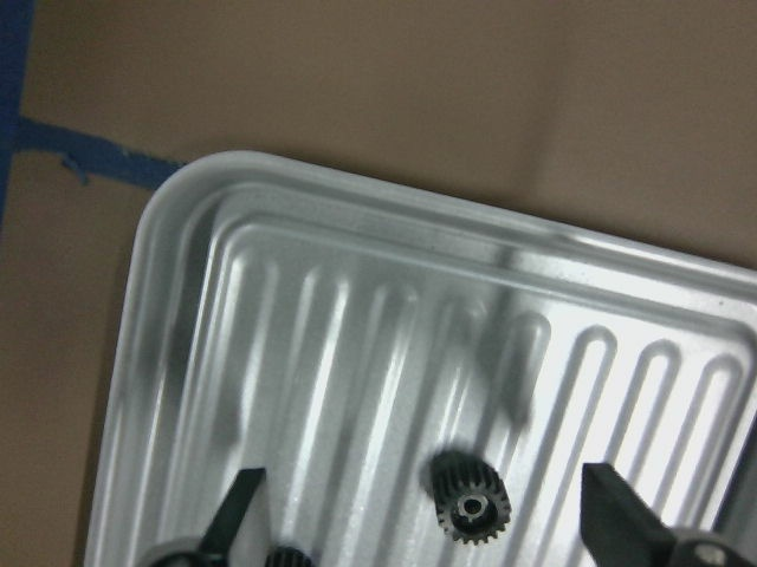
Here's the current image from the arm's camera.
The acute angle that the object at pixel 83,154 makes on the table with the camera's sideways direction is 16°.
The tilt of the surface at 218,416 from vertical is 90°.
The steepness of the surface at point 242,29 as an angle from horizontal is 0°.
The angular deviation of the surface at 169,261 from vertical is 65°.
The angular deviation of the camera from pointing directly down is 11°.
